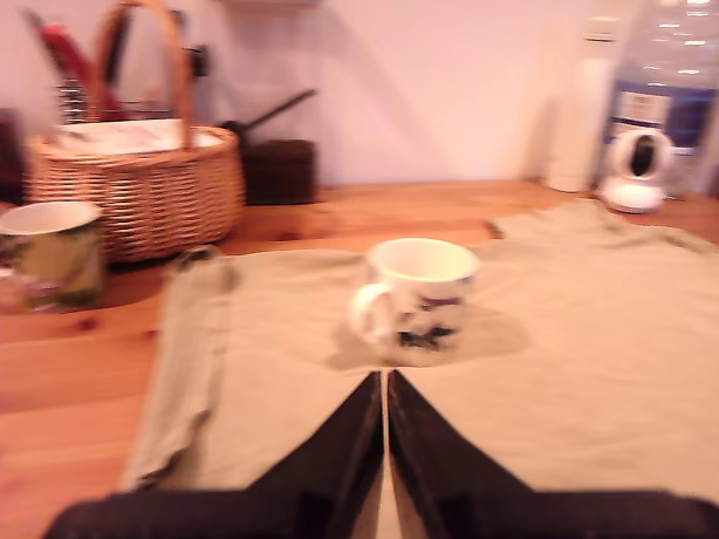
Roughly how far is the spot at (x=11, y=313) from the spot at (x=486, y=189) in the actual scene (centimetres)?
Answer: roughly 62.2 cm
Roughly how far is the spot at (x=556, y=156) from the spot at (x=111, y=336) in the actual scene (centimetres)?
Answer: roughly 73.4 cm
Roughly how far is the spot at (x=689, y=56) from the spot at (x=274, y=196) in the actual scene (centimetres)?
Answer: roughly 62.1 cm
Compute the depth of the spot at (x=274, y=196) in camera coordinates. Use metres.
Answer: roughly 0.765 m
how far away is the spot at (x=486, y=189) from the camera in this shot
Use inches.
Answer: roughly 31.6 in
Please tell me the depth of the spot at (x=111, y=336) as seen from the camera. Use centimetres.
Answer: roughly 42.1 cm
